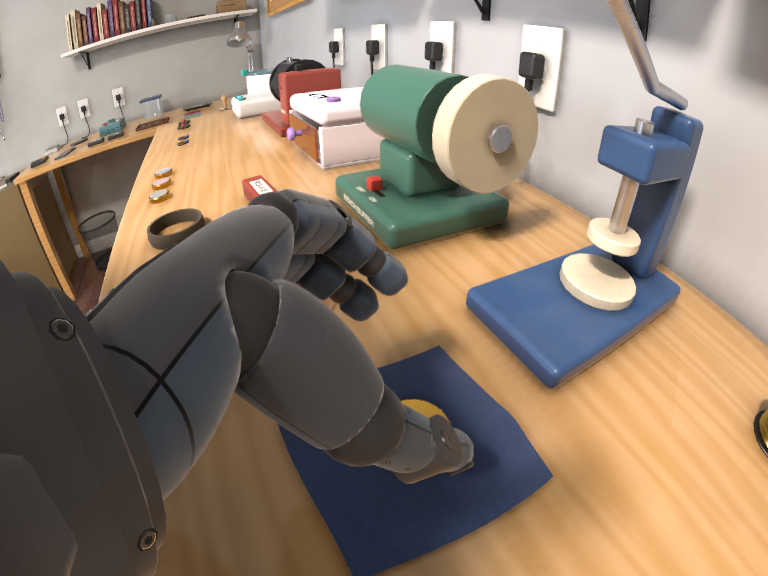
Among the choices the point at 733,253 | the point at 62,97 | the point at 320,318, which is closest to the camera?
the point at 320,318

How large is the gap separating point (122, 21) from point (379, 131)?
2048 millimetres

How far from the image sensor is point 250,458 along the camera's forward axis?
0.187 metres

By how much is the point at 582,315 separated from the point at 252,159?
55.8cm

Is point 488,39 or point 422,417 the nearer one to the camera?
point 422,417

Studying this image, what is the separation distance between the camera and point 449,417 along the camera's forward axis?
0.693ft

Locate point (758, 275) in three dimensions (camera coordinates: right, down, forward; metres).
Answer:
(0.364, -0.012, 0.242)

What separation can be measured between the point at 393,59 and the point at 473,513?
83.2cm

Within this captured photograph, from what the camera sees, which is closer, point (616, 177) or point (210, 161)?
point (616, 177)

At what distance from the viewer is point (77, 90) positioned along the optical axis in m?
1.472

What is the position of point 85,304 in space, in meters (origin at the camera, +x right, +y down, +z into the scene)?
(-1.601, 0.089, 1.602)

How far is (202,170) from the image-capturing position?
0.567 meters

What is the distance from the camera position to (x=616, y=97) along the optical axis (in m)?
0.337

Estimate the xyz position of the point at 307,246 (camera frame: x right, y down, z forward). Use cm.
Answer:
(-2.7, -1.5, 13.3)

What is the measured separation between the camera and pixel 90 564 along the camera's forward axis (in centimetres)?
2.4

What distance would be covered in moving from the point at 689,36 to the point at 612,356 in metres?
0.324

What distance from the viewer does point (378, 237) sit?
36.9cm

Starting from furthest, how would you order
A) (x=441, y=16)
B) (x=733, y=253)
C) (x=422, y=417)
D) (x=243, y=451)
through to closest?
(x=441, y=16), (x=733, y=253), (x=243, y=451), (x=422, y=417)

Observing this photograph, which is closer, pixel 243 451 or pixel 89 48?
pixel 243 451

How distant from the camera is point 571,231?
39.7 cm

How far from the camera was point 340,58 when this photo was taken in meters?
0.944

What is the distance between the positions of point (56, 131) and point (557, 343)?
2.608 meters

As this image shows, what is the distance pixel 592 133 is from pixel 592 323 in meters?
0.275
